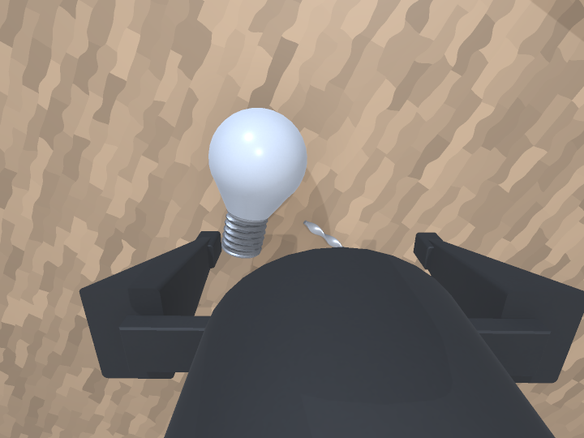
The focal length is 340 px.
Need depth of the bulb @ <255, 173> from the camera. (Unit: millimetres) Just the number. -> 165
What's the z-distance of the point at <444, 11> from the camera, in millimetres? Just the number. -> 183
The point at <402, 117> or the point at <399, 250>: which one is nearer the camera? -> point at <402, 117>
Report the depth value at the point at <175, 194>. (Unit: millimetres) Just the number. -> 230
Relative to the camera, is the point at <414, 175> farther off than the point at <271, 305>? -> Yes.
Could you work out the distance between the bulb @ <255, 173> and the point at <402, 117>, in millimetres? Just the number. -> 102
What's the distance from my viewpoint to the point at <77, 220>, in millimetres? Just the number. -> 241
